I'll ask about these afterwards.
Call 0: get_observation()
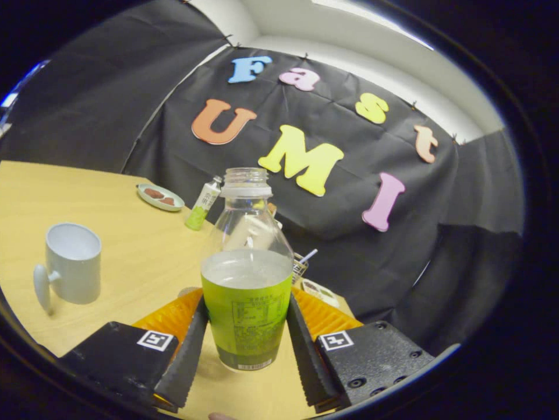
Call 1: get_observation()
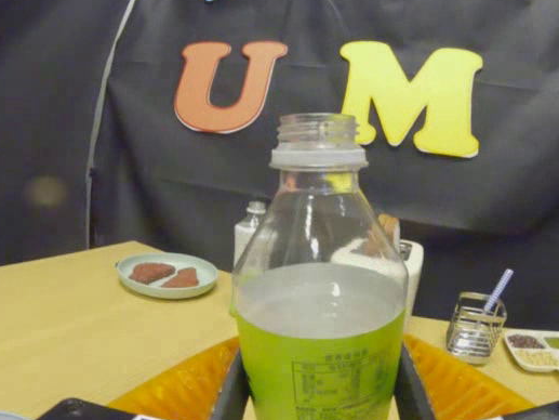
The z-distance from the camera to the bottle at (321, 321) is 0.096 metres.
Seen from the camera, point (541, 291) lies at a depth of 0.561 metres.
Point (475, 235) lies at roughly 0.621 metres from the camera.
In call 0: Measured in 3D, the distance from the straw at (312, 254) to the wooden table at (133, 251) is 0.491 metres.
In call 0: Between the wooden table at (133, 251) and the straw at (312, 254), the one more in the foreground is the wooden table.
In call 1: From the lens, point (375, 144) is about 0.702 metres away.
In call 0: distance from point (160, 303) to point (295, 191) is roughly 0.699 metres
